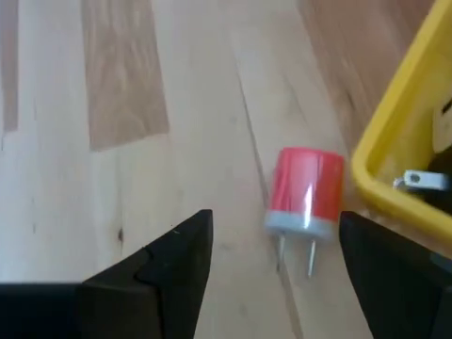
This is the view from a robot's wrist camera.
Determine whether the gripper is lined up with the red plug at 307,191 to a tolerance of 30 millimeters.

yes

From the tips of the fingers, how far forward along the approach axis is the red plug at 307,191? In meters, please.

about 0.018 meters

